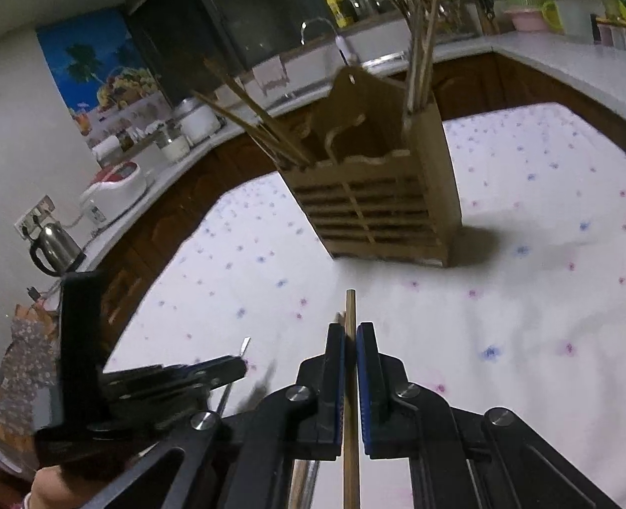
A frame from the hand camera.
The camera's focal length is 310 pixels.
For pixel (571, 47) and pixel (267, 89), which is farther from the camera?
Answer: I'd go with pixel (267, 89).
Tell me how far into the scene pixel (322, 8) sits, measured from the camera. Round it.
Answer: Depth: 1.4 m.
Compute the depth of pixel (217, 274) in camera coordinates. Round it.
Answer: Roughly 0.4 m.
